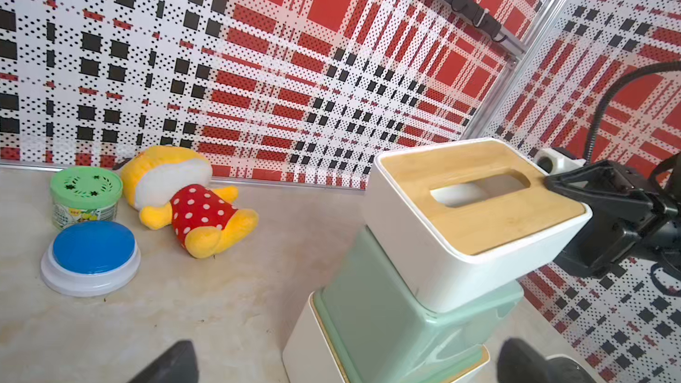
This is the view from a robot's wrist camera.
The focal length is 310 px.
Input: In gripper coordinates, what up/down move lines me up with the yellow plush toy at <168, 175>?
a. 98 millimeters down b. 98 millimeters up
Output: a
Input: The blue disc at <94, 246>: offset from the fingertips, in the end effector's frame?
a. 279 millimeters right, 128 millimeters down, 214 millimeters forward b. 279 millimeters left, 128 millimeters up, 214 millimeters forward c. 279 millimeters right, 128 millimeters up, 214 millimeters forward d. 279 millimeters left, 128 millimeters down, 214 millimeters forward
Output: d
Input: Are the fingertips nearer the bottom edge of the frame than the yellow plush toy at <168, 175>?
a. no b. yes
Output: b
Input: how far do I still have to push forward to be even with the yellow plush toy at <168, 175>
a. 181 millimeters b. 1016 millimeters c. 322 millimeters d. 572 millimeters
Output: c
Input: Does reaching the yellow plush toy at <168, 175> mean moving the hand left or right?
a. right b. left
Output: b
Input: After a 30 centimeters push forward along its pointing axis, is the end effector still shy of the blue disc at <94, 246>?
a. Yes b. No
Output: b
